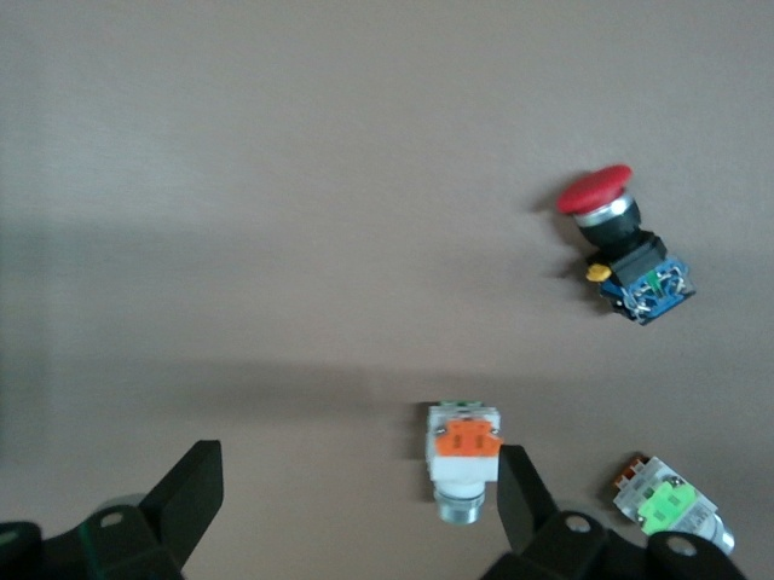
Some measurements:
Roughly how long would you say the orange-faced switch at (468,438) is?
Estimated 3.3cm.

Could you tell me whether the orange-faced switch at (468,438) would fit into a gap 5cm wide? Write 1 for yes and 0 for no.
1

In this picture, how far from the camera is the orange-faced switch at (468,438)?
Around 24.4cm.

